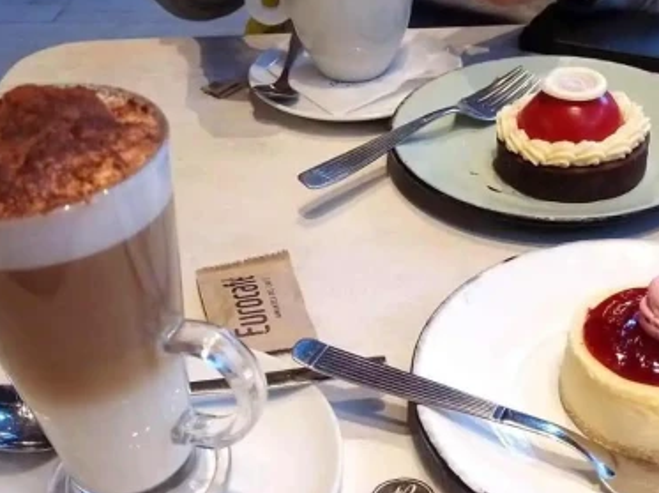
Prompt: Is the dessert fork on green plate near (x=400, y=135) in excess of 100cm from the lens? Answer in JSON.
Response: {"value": false}

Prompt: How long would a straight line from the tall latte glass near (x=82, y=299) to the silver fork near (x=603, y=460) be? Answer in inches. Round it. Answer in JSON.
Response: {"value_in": 8}

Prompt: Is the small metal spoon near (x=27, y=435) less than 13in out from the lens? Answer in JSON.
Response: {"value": false}

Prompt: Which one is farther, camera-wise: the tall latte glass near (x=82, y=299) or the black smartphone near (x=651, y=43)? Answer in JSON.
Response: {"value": "black smartphone"}

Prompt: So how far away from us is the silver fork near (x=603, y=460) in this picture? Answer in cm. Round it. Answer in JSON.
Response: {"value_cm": 51}

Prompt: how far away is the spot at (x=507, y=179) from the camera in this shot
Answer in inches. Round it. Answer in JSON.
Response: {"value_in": 27}

